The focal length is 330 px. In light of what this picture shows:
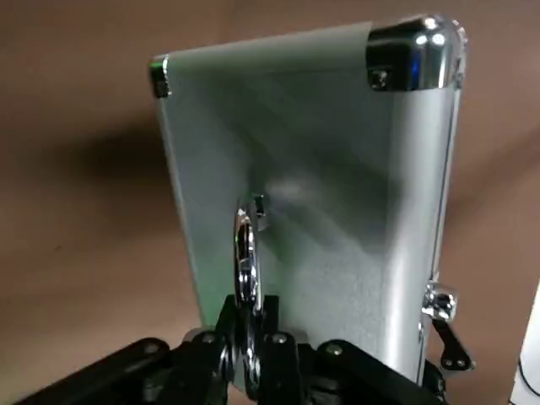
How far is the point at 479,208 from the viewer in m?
0.42

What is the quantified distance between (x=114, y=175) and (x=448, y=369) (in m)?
0.38

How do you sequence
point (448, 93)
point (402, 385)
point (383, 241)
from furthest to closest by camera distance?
1. point (383, 241)
2. point (448, 93)
3. point (402, 385)

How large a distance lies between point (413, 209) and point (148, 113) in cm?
29.4

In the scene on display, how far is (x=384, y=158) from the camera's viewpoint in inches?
4.69

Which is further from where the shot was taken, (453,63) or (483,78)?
(483,78)

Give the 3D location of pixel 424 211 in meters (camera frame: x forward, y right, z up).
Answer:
(0.123, 0.058, -0.002)

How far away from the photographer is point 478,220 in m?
0.43

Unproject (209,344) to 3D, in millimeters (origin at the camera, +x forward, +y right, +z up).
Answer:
(106, -20, -45)

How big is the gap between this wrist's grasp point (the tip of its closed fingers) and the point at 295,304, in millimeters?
24

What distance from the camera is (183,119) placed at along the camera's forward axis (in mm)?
156

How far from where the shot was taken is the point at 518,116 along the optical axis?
1.230ft

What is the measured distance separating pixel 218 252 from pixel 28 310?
0.38m

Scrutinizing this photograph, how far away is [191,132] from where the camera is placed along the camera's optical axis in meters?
0.16

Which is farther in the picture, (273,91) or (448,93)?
(273,91)

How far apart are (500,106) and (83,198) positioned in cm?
48.2

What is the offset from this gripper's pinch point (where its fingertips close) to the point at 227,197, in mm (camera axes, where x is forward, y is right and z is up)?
(10, -14, 55)

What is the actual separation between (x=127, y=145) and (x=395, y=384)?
33.8 cm

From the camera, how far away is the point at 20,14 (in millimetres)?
291

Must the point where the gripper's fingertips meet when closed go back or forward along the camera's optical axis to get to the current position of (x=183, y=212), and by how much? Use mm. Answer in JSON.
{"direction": "forward", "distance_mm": 26}

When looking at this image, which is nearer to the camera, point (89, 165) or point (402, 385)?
point (402, 385)

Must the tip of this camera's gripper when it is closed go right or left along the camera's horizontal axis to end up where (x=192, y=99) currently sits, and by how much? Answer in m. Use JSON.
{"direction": "left", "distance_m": 0.028}

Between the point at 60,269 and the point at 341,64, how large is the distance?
0.41 m

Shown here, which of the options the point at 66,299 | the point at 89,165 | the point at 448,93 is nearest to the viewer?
the point at 448,93

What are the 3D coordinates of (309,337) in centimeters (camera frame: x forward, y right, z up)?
(16.8, 1.9, -6.7)

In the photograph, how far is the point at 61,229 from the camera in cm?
37.4

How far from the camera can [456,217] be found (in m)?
0.42
